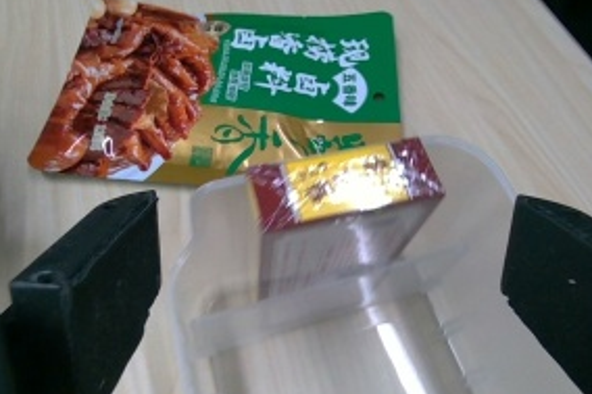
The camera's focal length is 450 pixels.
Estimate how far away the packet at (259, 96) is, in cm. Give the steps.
Physical size ≈ 22.7 cm
Edge pixels: (63, 85), (398, 105)
Size in the image = √((398 − 63)² + (105 − 85)²) = 336 px
Depth = focal length × physical size ÷ size in the image = 450 × 22.7 ÷ 336 = 30.4 cm
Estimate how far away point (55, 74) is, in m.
0.32
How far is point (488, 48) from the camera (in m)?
0.37
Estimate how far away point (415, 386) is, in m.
0.23
